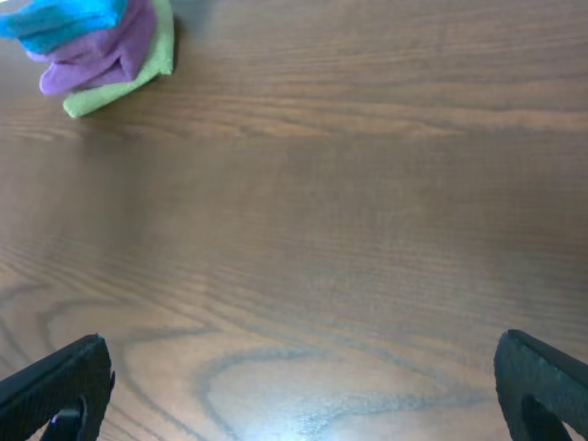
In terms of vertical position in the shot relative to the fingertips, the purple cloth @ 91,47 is further up.
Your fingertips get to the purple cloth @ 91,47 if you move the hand 21.9 centimetres to the left, 6.3 centimetres up and 38.2 centimetres forward.
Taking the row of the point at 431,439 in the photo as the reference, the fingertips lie above it.
